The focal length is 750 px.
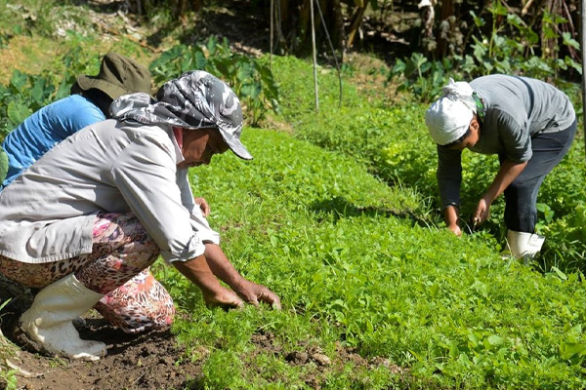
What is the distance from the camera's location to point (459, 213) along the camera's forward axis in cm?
552

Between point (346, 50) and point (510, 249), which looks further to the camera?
point (346, 50)

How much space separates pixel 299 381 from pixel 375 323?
583 mm

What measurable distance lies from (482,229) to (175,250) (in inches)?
127

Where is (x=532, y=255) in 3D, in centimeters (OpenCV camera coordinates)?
(165, 42, 515)

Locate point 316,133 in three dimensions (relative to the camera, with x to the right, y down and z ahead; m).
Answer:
(0.26, -0.68, 8.14)

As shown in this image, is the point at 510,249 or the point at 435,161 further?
the point at 435,161

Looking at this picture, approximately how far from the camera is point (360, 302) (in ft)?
11.8

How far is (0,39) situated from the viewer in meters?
10.6

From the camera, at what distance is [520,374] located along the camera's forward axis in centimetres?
306

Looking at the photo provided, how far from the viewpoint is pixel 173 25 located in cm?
1279

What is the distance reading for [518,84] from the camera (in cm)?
499

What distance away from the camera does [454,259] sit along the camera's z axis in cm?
426

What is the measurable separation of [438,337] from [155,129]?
154cm

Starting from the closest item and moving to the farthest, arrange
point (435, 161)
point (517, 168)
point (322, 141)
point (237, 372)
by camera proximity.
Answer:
point (237, 372) → point (517, 168) → point (435, 161) → point (322, 141)

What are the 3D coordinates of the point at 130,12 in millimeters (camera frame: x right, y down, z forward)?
(-2865, -3227, 13156)

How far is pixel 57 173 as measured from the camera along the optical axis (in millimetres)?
3150

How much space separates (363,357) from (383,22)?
35.5 ft

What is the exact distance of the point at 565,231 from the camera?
5176 millimetres

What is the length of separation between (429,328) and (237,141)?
4.05ft

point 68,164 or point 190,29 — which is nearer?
point 68,164

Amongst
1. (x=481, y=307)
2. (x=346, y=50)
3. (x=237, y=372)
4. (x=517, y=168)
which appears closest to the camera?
(x=237, y=372)

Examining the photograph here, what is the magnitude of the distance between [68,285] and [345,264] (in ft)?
4.77
